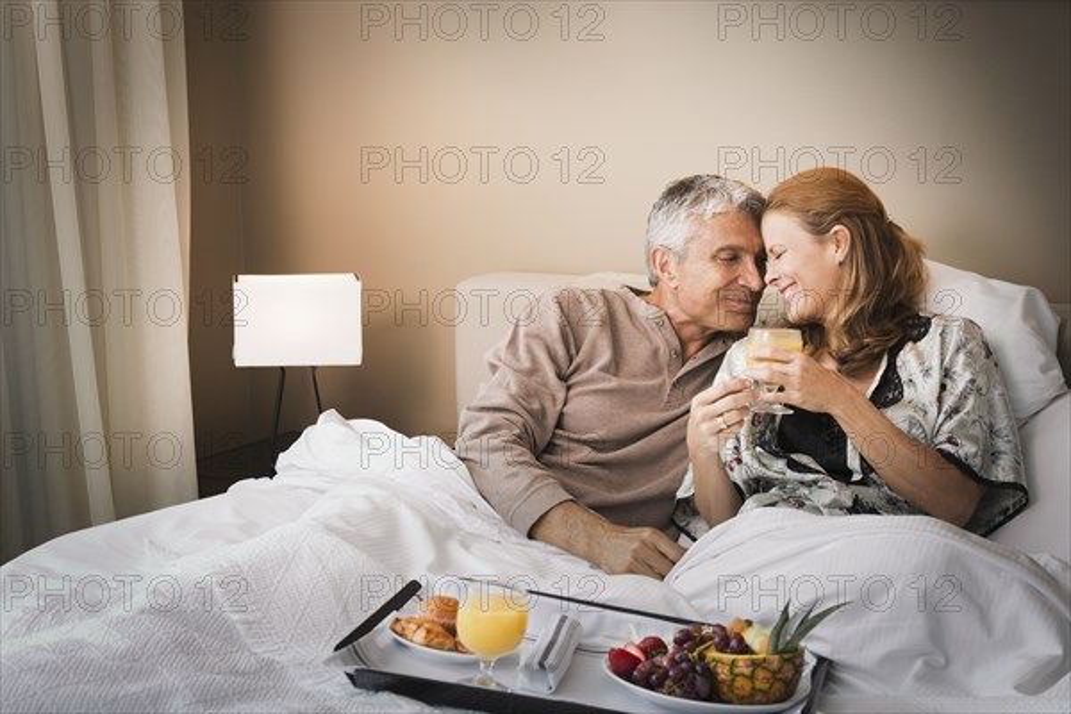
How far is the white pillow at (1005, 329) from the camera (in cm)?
232.4
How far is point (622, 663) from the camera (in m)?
1.444
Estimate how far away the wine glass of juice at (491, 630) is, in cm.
145.2
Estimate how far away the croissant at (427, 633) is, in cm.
155.0
